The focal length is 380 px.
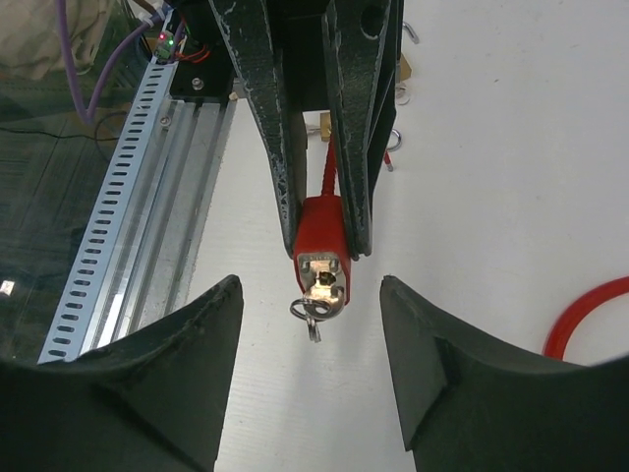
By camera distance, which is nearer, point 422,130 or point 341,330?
point 341,330

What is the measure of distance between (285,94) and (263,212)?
24.2 centimetres

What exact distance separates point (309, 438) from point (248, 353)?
0.271 ft

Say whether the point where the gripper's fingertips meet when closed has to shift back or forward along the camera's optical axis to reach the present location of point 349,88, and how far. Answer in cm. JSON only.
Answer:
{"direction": "back", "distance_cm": 2.3}

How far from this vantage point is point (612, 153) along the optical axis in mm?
347

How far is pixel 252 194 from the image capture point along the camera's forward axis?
0.38 m

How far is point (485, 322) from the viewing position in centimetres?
30.9

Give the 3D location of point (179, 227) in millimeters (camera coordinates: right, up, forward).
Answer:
(-135, 11, 377)

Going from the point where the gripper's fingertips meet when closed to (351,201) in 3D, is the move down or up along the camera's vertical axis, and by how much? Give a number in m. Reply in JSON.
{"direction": "up", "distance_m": 0.031}

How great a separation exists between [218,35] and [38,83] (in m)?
0.53

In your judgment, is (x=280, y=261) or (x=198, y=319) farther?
(x=280, y=261)

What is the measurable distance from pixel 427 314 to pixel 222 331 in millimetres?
60

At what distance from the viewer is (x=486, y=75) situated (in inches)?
15.50

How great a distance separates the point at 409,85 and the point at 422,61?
0.04m

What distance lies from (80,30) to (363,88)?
0.89 metres

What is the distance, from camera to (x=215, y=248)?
0.36m

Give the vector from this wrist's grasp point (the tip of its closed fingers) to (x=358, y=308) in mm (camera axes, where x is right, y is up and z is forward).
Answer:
(37, -42, 177)

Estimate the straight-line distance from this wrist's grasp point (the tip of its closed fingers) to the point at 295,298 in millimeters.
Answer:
190

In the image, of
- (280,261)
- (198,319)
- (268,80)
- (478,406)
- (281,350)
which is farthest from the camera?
(280,261)

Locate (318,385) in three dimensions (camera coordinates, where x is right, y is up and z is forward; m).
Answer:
(0.002, -0.119, 0.308)

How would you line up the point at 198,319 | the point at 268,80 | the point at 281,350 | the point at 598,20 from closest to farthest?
the point at 198,319
the point at 268,80
the point at 281,350
the point at 598,20

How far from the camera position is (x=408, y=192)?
0.36 m

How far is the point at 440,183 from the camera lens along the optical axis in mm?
357

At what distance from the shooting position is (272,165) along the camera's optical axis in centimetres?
13.7

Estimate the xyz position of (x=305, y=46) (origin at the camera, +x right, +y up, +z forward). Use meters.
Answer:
(-0.004, 0.078, 0.154)

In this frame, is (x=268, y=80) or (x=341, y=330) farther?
(x=341, y=330)

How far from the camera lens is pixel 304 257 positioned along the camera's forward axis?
0.13 metres
